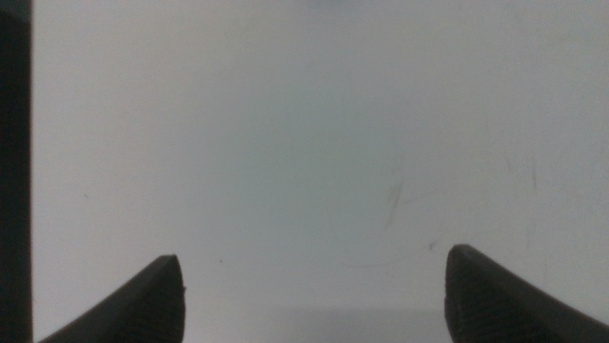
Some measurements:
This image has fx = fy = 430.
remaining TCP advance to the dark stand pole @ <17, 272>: 16.7 cm
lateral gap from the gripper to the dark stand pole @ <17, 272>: left: 21.2 cm
